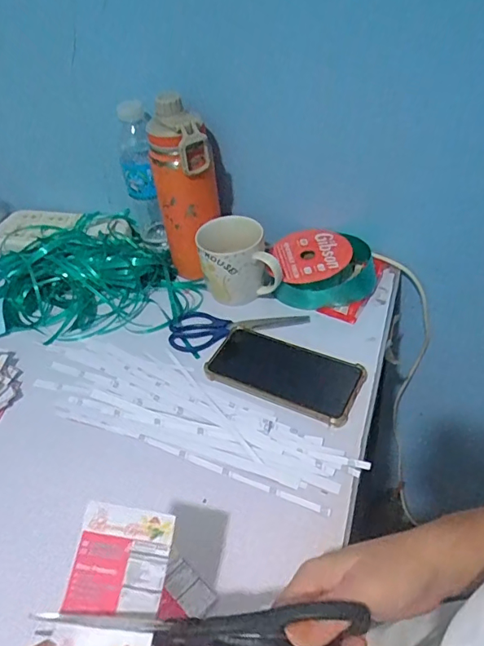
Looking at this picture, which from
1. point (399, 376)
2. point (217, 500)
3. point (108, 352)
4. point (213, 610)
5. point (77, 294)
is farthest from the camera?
point (399, 376)

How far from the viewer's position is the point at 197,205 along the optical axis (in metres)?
0.627

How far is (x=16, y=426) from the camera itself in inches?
22.20

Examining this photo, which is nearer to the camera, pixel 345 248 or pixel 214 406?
pixel 214 406

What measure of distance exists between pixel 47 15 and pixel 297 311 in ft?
1.509

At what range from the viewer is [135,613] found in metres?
0.304

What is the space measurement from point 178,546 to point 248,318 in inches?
11.43

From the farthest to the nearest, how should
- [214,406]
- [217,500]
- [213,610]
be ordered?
[214,406] > [217,500] > [213,610]

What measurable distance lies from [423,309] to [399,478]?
46.5 centimetres

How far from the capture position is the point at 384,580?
1.004ft

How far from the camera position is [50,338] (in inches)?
25.67

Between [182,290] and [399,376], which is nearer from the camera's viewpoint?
[182,290]

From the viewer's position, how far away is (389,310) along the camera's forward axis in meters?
0.621

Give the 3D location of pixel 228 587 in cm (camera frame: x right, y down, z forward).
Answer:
(-1.1, 21.7, 41.1)

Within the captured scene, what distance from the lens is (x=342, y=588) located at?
0.996 ft

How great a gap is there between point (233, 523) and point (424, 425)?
0.552 m

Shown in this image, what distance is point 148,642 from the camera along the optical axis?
28.7 cm

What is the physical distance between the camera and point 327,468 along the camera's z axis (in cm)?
47.7

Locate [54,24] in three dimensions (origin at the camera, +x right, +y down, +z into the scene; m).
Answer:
(-0.222, -0.353, 0.591)

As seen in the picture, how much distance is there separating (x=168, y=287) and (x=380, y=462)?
0.603m

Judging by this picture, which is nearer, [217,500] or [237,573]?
[237,573]

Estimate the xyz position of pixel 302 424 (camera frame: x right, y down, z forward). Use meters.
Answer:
(0.063, 0.105, 0.516)

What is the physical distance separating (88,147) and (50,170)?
10.7cm
